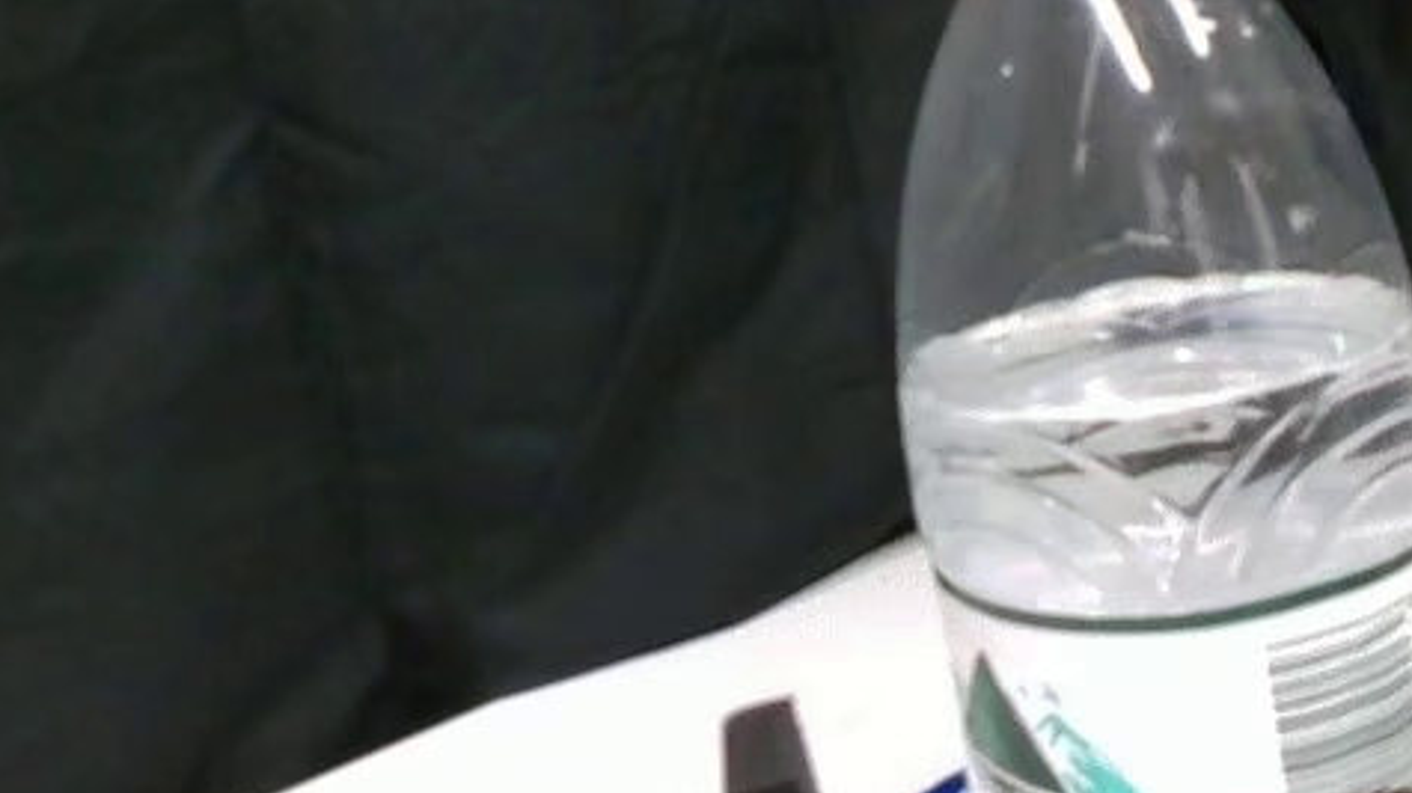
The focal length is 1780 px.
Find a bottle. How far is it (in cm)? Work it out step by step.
Position in the image: (1169, 396)
Opposite edges: (899, 337), (1400, 247)
Apparent size = √((1400 - 899)² + (337 - 247)²) = 509 px
True size ≈ 5.9 cm
Distance = focal length · true size / apparent size = 1780 · 5.9 / 509 = 20.6 cm
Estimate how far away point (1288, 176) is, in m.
0.203
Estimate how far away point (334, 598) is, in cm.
53.6
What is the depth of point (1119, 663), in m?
0.203
